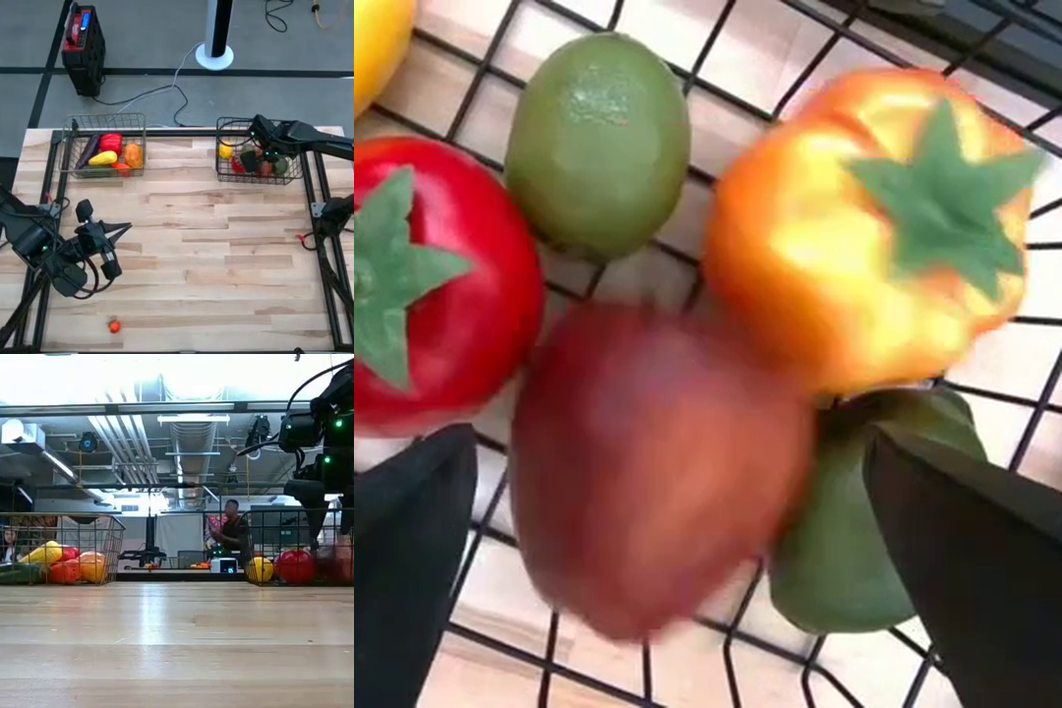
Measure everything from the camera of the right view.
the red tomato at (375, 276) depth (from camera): 12.4 cm
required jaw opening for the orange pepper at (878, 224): 7.3 cm
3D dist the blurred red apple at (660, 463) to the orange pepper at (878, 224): 7.2 cm
